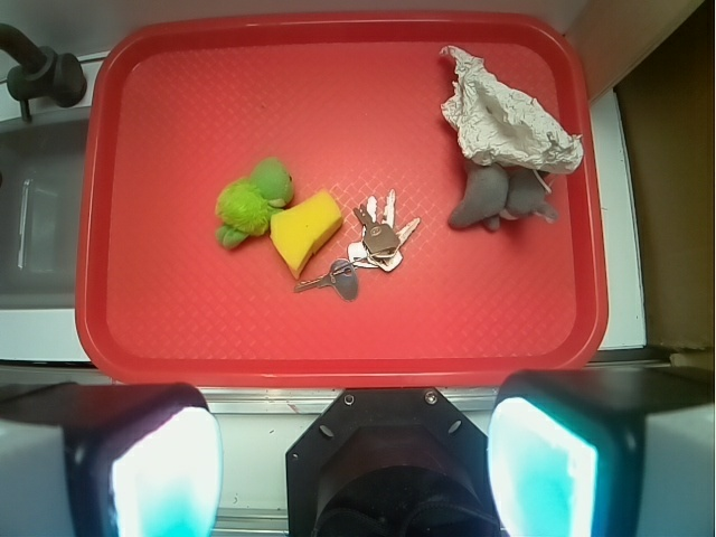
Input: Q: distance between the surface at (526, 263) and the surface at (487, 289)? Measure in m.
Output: 0.039 metres
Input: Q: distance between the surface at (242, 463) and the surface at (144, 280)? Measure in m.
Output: 0.164 metres
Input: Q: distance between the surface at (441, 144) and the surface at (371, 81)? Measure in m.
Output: 0.081 metres
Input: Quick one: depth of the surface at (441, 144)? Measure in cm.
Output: 30.3 centimetres
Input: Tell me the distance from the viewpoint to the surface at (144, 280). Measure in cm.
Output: 29.2 centimetres
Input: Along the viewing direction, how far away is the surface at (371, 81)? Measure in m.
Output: 0.310 metres
